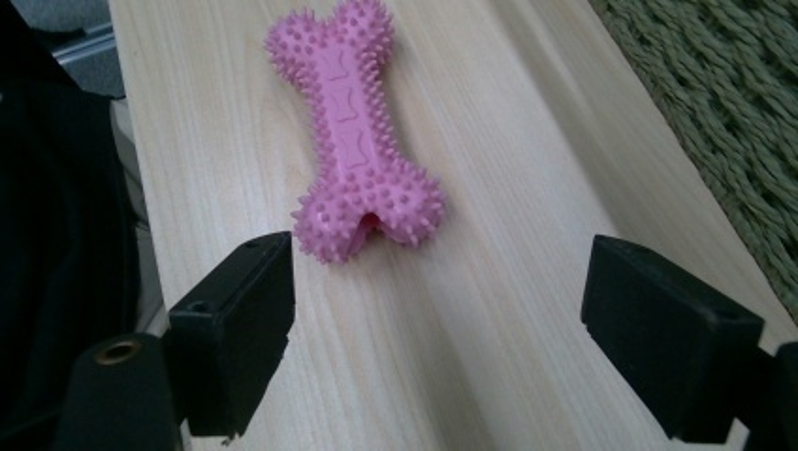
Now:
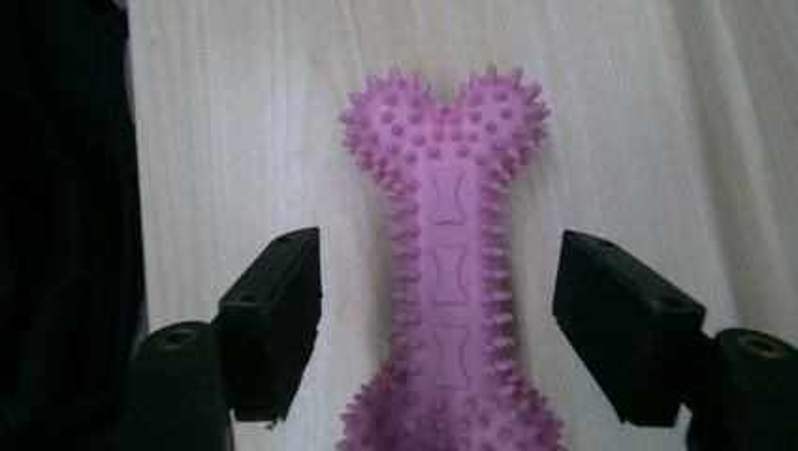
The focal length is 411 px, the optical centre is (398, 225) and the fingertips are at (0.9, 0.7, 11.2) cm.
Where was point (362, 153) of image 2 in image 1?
[279, 59]
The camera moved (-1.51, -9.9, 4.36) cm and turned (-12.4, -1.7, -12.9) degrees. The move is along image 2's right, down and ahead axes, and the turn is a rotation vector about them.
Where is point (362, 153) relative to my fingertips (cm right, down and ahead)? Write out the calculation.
In image 1: (279, 59)
Lens distortion: small
Corrected for the turn = (279, 59) rotated by (12.4, 1.7, 12.9) degrees = (333, -79)
Disparity in y = -79 − 153 = -232 px
Pixels from centre = -79 − 225 = -304 px
Depth = (focal length × move down − pixels from centre × move ahead) / disparity = (411 × (-9.9) − (-304) × 4.36) / (-232) = (-4068.9 − (-1325.44)) / (-232) = -2743.46 / (-232) = 11.8 cm
Right of the camera = (x − centre x) × depth / focal length = (362 − 398) × 11.8 / 411 = -1.0 cm
Down from the camera = (y − centre y) × depth / focal length = (153 − 225) × 11.8 / 411 = -2.1 cm
From the fingertips = (right, down, depth) − fingertips = (-1.0, -2.1, 11.8) − (0.9, 0.7, 11.2) = (-1.9, -2.8, 0.6) cm
Would the fingertips close on that exact spot? no
